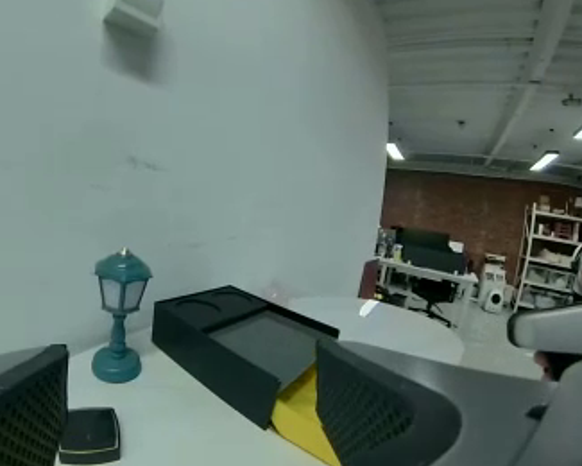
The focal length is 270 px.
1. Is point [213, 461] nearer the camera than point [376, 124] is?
Yep.
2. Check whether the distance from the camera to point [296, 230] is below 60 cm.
Nope.
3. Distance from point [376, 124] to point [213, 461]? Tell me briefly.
Close to 188.8 cm.
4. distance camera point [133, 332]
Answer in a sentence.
The depth is 42.5 cm.
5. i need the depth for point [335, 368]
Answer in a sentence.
I'd estimate 8.6 cm.
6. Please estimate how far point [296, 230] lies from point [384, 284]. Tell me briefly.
Close to 371.2 cm.
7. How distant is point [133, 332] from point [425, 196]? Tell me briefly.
Best guess: 582.0 cm.
